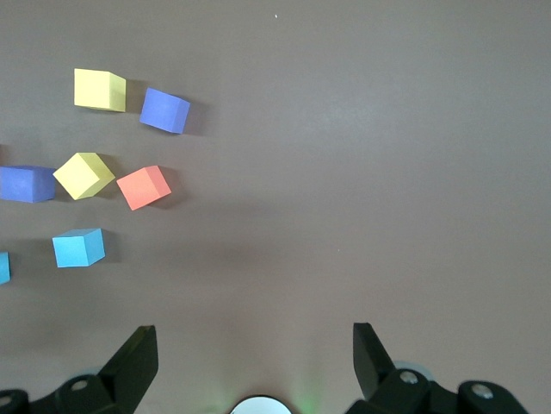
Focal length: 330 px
1. Suppose the gripper picks items starting from the bottom of the frame and working up. Which of the orange block seen at (144, 185) or the yellow block seen at (100, 90) does it pick second?
The yellow block.
2. In top-left-origin pixel coordinates, would checking whether the y of the orange block seen at (144, 185) is below the y of the yellow block seen at (100, 90) numerically return true?
No.
3. Going to the purple block seen at (23, 183) after the orange block seen at (144, 185), would the gripper head left or right?
Left.
4. If the right half of the photo were blacked out, could you still see the orange block seen at (144, 185)?
Yes.
